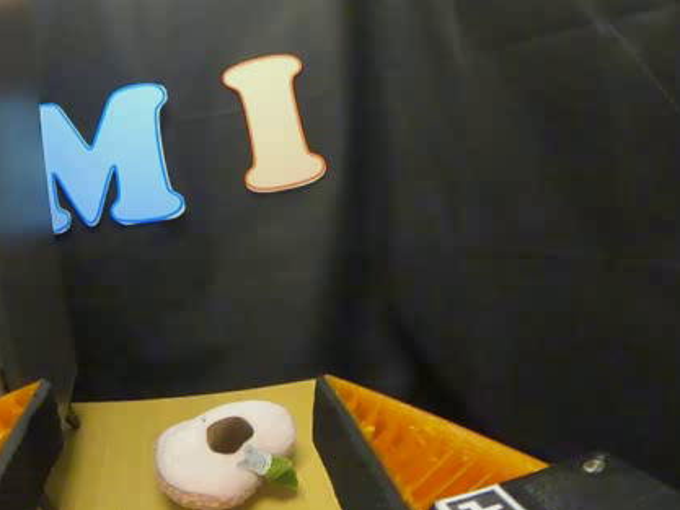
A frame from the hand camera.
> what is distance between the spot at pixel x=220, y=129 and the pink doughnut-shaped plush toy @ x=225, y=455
approximately 644mm
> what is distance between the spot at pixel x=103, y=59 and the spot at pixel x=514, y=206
approximately 776mm
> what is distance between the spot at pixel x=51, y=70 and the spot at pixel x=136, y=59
approximately 167mm
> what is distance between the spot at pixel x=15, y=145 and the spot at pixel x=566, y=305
approximately 729mm
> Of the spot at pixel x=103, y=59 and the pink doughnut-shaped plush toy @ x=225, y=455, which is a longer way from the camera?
the spot at pixel x=103, y=59
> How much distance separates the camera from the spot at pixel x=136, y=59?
approximately 845mm
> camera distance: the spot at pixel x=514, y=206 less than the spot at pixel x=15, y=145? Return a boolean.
false
